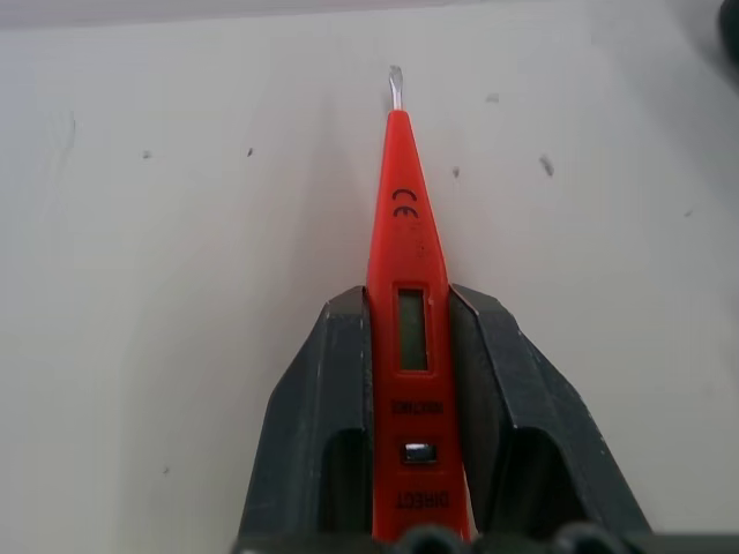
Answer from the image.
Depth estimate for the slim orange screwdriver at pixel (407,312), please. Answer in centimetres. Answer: 8.6 cm
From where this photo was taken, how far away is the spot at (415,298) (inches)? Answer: 3.4 in
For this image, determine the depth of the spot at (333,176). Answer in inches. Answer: 4.5 in
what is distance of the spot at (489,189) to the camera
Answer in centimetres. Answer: 11.3 cm
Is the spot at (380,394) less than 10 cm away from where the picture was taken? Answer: yes
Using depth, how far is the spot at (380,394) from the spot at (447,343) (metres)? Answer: 0.016 m
